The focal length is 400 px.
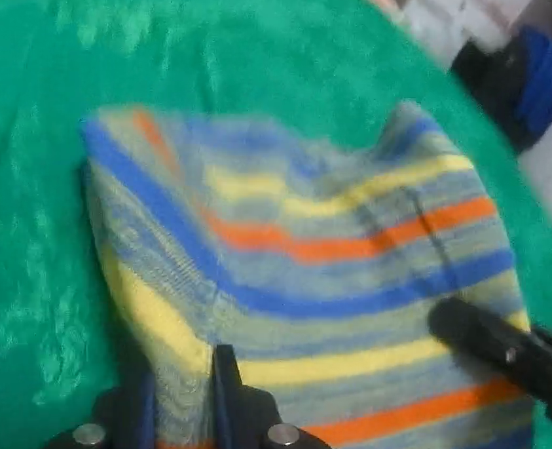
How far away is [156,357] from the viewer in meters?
0.112

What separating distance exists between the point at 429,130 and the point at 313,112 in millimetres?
95

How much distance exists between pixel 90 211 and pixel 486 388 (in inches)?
7.86

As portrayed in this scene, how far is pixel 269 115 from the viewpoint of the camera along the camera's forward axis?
26.1 centimetres

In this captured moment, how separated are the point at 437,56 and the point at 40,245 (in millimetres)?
1936

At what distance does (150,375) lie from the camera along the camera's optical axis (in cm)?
9.9

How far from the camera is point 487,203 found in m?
0.209

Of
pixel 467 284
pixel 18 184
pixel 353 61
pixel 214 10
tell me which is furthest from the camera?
pixel 353 61

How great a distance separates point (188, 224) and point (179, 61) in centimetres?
15.0

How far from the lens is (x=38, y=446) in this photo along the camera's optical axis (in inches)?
3.45

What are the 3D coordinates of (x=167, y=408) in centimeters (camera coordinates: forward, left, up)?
(10.3, 2.9, -5.2)

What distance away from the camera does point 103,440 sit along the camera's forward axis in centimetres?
6.7

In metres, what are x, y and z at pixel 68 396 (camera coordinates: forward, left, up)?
(0.102, 0.060, -0.052)

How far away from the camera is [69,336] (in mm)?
113

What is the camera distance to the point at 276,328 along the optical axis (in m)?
0.148

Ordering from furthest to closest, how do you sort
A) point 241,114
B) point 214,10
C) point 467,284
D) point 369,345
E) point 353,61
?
point 353,61 > point 214,10 > point 241,114 > point 467,284 > point 369,345

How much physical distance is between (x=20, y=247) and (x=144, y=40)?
0.594ft

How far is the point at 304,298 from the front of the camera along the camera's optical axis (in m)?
0.165

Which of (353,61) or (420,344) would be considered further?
(353,61)

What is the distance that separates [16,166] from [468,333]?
0.218m

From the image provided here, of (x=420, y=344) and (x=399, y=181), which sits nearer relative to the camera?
(x=420, y=344)

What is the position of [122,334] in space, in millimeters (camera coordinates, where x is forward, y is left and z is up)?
(122, 50, -36)
